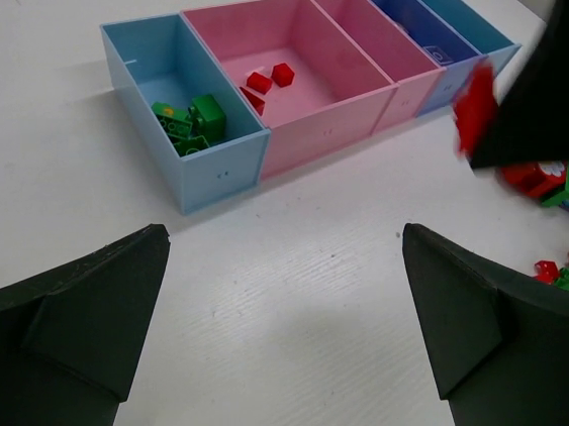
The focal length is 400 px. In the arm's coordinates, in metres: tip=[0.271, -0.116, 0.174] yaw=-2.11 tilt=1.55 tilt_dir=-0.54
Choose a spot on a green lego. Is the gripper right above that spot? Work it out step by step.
Green lego: at (208, 117)
Going straight down, the gripper lands at: (240, 354)
Offset right in the picture ~ -0.049 m
Offset up in the picture ~ 0.187 m
Picture right, in the arm's axes = (cos(yaw), sin(yaw)) = (cos(-2.11), sin(-2.11)) = (-0.513, -0.858)
Picture up, in the arm's axes = (-sin(yaw), cos(yaw)) = (0.858, -0.513)
Move = offset right * picture right + offset up * picture up = -0.049 * (-0.513, -0.858) + 0.187 * (0.858, -0.513) = (0.186, -0.054) m
New position = tip + move = (0.271, -0.116) + (0.186, -0.054) = (0.457, -0.170) m
Length of the move = sqrt(0.186**2 + (-0.054)**2) = 0.194 m
Lined up (within 0.02 m)? 0.194 >= 0.02, so no
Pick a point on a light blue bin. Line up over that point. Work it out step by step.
Light blue bin: at (157, 58)
Going straight down, the gripper lands at: (240, 354)
Offset right in the picture ~ -0.110 m
Offset up in the picture ~ 0.263 m
Picture right, in the arm's axes = (cos(yaw), sin(yaw)) = (cos(-2.11), sin(-2.11)) = (-0.513, -0.858)
Picture up, in the arm's axes = (-sin(yaw), cos(yaw)) = (0.858, -0.513)
Move = offset right * picture right + offset up * picture up = -0.110 * (-0.513, -0.858) + 0.263 * (0.858, -0.513) = (0.282, -0.041) m
New position = tip + move = (0.271, -0.116) + (0.282, -0.041) = (0.553, -0.157) m
Length of the move = sqrt(0.282**2 + (-0.041)**2) = 0.285 m
Lined up before moving (within 0.02 m)? 0.285 >= 0.02, so no
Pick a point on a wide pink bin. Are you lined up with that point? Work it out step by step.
Wide pink bin: at (332, 107)
Going straight down, the gripper lands at: (240, 354)
Offset right in the picture ~ 0.054 m
Offset up in the picture ~ 0.184 m
Picture right, in the arm's axes = (cos(yaw), sin(yaw)) = (cos(-2.11), sin(-2.11)) = (-0.513, -0.858)
Picture up, in the arm's axes = (-sin(yaw), cos(yaw)) = (0.858, -0.513)
Move = offset right * picture right + offset up * picture up = 0.054 * (-0.513, -0.858) + 0.184 * (0.858, -0.513) = (0.130, -0.141) m
New position = tip + move = (0.271, -0.116) + (0.130, -0.141) = (0.401, -0.257) m
Length of the move = sqrt(0.130**2 + (-0.141)**2) = 0.192 m
Lined up (within 0.02 m)? 0.192 >= 0.02, so no
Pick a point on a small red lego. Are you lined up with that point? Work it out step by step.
Small red lego: at (258, 82)
Going straight down, the gripper lands at: (240, 354)
Offset right in the picture ~ -0.008 m (as if seen from straight overhead; perspective puts the point's pixel right of the landing spot)
Offset up in the picture ~ 0.274 m
Picture right, in the arm's axes = (cos(yaw), sin(yaw)) = (cos(-2.11), sin(-2.11)) = (-0.513, -0.858)
Picture up, in the arm's axes = (-sin(yaw), cos(yaw)) = (0.858, -0.513)
Move = offset right * picture right + offset up * picture up = -0.008 * (-0.513, -0.858) + 0.274 * (0.858, -0.513) = (0.239, -0.134) m
New position = tip + move = (0.271, -0.116) + (0.239, -0.134) = (0.510, -0.250) m
Length of the move = sqrt(0.239**2 + (-0.134)**2) = 0.274 m
Lined up (within 0.02 m)? 0.274 >= 0.02, so no
